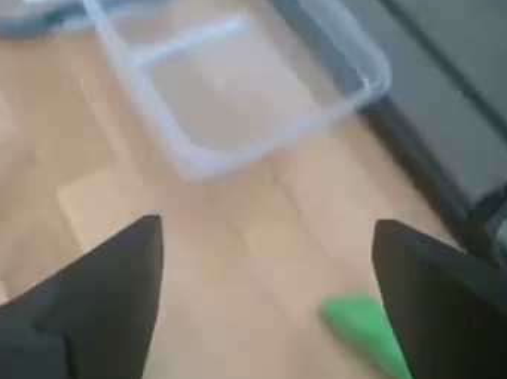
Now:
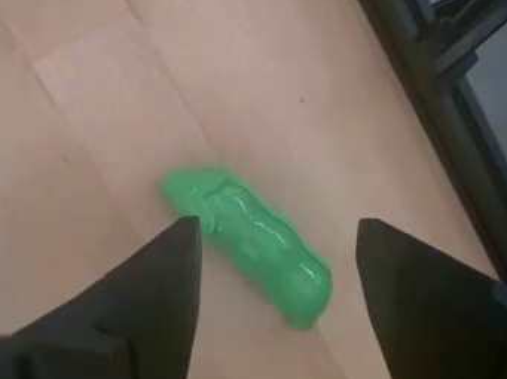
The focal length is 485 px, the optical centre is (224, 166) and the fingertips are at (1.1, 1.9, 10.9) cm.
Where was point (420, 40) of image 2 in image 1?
[469, 219]
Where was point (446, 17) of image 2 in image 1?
[482, 206]
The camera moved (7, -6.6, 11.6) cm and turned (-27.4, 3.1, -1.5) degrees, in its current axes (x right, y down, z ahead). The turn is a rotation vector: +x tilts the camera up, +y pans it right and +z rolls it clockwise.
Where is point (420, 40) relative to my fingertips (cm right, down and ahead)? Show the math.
Same point in image 1: (469, 219)
Lens distortion: small
Corrected for the turn = (469, 219) rotated by (27.4, -3.1, 1.5) degrees = (452, -13)
Parallax in y = -13 - 40 = -53 px
Pixels from centre = -13 - 166 = -179 px
Depth = (focal length × move down - pixels from centre × move ahead) / parallax = (485 × (-6.6) - (-179) × 11.6) / (-53) = (-3201 - (-2076.4)) / (-53) = -1124.6 / (-53) = 21.2 cm
Right of the camera = (x - centre x) × depth / focal length = (420 - 224) × 21.2 / 485 = 8.6 cm
Down from the camera = (y - centre y) × depth / focal length = (40 - 166) × 21.2 / 485 = -5.5 cm
From the fingertips = (right, down, depth) - fingertips = (8.6, -5.5, 21.2) - (1.1, 1.9, 10.9) = (7.5, -7.4, 10.3) cm
Between the fingers? no
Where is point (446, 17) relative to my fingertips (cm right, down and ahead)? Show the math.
Same point in image 1: (482, 206)
Lens distortion: small
Corrected for the turn = (482, 206) rotated by (27.4, -3.1, 1.5) degrees = (469, -27)
Parallax in y = -27 - 17 = -44 px
Pixels from centre = -27 - 166 = -193 px
Depth = (focal length × move down - pixels from centre × move ahead) / parallax = (485 × (-6.6) - (-193) × 11.6) / (-44) = (-3201 - (-2238.8)) / (-44) = -962.2 / (-44) = 21.9 cm
Right of the camera ≈ 10.1 cm
Down from the camera ≈ -6.8 cm
From the fingertips = (right, down, depth) - fingertips = (10.1, -6.8, 21.9) - (1.1, 1.9, 10.9) = (9.0, -8.7, 11.0) cm
Between the fingers? no
